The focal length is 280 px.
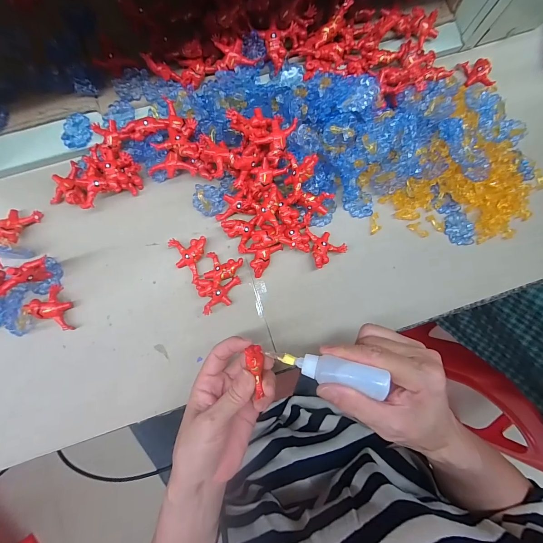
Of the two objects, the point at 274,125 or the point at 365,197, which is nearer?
the point at 274,125

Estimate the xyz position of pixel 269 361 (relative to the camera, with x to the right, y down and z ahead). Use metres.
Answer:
(-0.002, 0.079, 0.251)

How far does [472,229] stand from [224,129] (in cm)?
29.3

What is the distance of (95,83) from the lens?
0.30 meters

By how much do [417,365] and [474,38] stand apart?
0.38 meters

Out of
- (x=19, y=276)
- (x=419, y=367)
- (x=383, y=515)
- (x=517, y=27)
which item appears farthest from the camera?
(x=517, y=27)

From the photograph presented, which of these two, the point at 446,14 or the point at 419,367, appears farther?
the point at 446,14

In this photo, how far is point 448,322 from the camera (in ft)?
1.93

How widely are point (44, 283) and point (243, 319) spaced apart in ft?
0.69

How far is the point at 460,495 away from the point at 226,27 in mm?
525

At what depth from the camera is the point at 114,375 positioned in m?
0.29

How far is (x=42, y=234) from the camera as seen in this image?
12.13 inches

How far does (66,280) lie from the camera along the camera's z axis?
11.97 inches

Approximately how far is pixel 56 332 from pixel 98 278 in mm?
67

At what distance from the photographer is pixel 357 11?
0.32 meters

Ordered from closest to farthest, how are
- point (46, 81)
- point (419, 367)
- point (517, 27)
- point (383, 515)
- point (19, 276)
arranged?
point (419, 367) < point (383, 515) < point (19, 276) < point (46, 81) < point (517, 27)

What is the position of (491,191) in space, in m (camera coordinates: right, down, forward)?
(0.244, -0.089, 0.315)

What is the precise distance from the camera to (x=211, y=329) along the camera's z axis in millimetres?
301

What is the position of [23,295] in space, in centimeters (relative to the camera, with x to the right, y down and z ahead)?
(-25.7, 2.5, 29.6)

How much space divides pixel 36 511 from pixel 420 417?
127.1 cm

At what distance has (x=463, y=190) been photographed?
312mm

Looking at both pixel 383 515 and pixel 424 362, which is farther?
pixel 383 515

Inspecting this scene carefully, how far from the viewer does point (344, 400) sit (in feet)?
0.67
